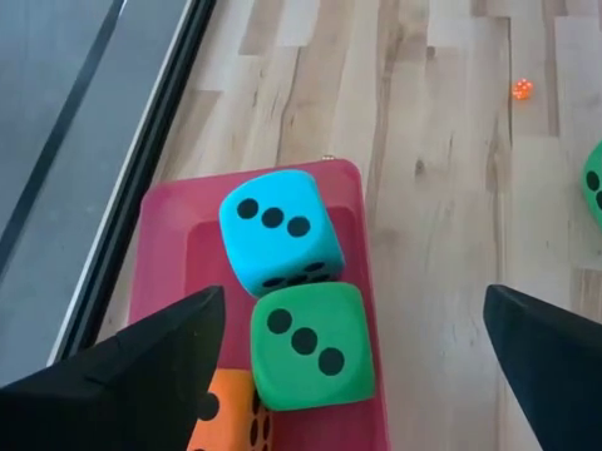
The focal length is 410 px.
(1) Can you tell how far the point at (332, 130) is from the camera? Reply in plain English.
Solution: The point at (332, 130) lies at roughly 42.2 centimeters from the camera.
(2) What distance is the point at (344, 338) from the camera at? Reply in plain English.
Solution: The estimated depth of the point at (344, 338) from the camera is 25.9 centimeters.
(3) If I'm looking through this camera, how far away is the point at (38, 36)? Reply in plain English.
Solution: The distance between the lens and the point at (38, 36) is 201.9 centimeters.
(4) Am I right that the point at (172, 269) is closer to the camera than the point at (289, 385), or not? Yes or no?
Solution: No
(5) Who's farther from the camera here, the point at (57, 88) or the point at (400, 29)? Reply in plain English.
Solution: Of the two, the point at (57, 88) and the point at (400, 29), the farther is the point at (57, 88).
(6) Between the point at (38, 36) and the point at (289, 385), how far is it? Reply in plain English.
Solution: The vector from the point at (289, 385) to the point at (38, 36) has a length of 239.4 centimeters.
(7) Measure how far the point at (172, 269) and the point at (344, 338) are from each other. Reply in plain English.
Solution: A straight line from the point at (172, 269) to the point at (344, 338) would be 20.0 centimeters long.
